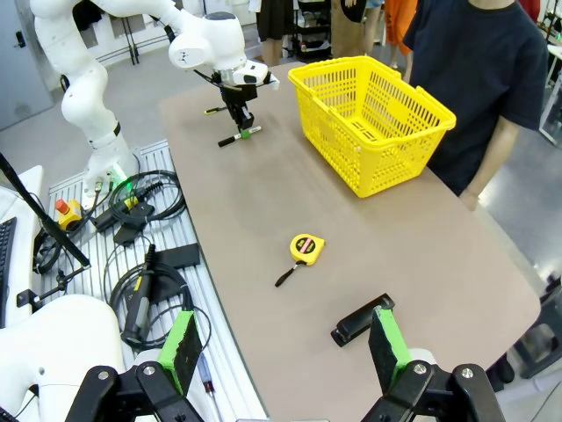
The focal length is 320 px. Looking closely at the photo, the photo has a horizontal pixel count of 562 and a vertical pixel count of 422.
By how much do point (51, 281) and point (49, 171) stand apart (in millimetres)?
2143

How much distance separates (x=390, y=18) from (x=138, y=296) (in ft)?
10.166

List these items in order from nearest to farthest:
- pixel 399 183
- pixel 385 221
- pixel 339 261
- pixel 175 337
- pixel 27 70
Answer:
pixel 175 337, pixel 339 261, pixel 385 221, pixel 399 183, pixel 27 70

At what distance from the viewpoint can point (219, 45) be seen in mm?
630

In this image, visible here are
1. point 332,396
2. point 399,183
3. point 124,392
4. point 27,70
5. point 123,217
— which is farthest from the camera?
point 27,70

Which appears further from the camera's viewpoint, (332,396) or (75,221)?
(75,221)

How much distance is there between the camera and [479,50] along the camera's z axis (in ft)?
1.918

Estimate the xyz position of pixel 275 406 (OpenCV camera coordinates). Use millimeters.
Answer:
(-10, 302, 448)

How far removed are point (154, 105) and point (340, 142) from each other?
2.623m

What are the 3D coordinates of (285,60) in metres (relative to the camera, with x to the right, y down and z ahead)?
(0.047, -1.672, 3.097)

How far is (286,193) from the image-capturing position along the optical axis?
28.67 inches

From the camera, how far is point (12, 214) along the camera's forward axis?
2.765 ft

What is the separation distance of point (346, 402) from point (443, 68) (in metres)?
0.818

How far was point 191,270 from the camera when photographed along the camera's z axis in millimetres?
775

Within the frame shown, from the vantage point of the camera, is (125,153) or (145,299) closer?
(145,299)

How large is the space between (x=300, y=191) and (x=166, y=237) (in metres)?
0.399

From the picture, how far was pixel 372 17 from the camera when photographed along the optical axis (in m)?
2.307

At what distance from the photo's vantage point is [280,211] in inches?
27.43

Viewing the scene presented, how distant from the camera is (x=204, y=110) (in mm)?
978

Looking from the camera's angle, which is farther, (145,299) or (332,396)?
(145,299)

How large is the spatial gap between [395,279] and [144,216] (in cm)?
68.9

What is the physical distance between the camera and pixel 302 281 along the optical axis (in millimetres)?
590

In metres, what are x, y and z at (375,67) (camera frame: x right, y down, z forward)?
(0.250, -0.401, 0.758)
